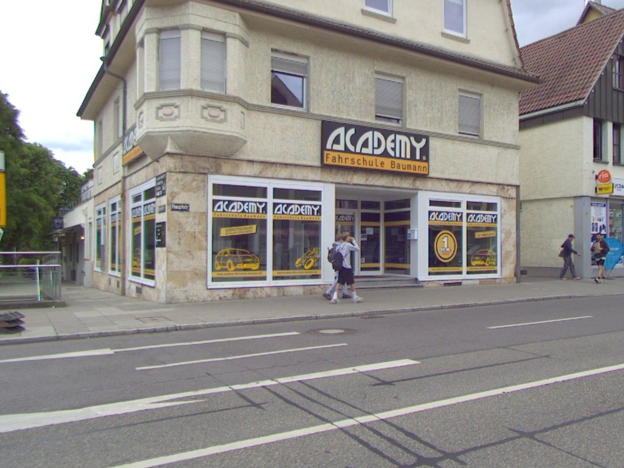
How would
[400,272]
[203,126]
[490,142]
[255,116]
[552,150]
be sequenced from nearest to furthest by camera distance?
[203,126] → [255,116] → [400,272] → [490,142] → [552,150]

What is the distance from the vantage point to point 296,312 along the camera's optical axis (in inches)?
433

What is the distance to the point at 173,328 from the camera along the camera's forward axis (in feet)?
30.5

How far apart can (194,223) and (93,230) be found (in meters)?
12.2

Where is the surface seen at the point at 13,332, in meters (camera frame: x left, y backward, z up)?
(4.74, -8.54, -1.50)

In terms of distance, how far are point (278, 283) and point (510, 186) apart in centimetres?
971

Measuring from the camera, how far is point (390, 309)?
464 inches

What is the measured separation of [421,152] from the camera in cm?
1651

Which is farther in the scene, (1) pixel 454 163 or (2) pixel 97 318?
(1) pixel 454 163

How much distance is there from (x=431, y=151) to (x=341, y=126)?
11.6 feet

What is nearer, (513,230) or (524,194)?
(513,230)

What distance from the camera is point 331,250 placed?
12.9m

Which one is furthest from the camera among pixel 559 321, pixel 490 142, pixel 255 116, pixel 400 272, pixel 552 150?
pixel 552 150

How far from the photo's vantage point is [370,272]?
54.9 feet

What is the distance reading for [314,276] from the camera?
14.8 m

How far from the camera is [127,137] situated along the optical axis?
1588cm

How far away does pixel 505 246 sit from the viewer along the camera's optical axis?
18587mm

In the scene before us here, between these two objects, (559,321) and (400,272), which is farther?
(400,272)

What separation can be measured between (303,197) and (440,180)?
5129 mm

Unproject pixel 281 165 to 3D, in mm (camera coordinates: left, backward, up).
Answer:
(828, -14290, 1762)

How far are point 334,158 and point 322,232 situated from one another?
2051mm

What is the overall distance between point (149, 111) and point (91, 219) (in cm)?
1244

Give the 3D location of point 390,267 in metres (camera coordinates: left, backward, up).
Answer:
(-2.75, -18.50, -1.13)
